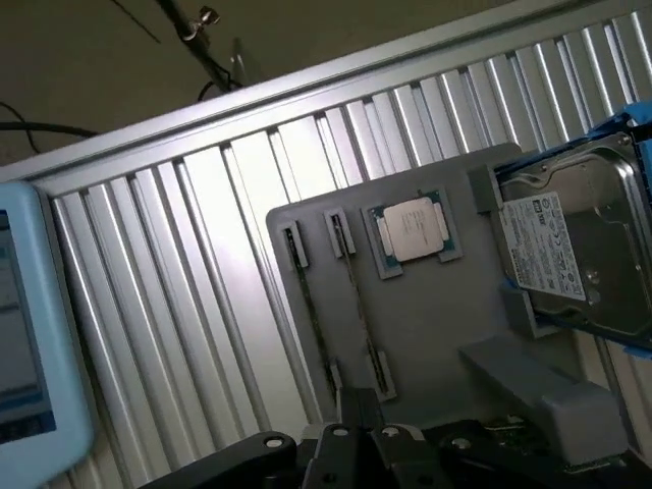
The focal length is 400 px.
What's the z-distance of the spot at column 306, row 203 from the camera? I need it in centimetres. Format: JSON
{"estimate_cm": 31.3}
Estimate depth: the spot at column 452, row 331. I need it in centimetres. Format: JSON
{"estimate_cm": 31.2}
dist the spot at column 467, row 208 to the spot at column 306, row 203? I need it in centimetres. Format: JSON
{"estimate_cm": 12.5}
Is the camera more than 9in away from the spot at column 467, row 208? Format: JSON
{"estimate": true}
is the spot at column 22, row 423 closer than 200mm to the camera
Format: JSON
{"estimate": false}
